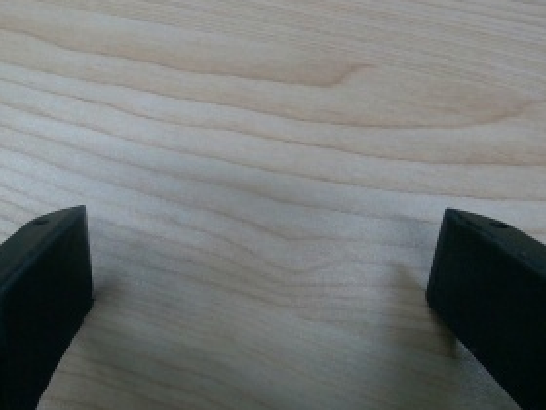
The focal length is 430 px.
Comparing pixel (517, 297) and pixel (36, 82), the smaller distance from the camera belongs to pixel (517, 297).
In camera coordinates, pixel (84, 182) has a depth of 0.110 meters.
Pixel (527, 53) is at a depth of 0.150 meters.
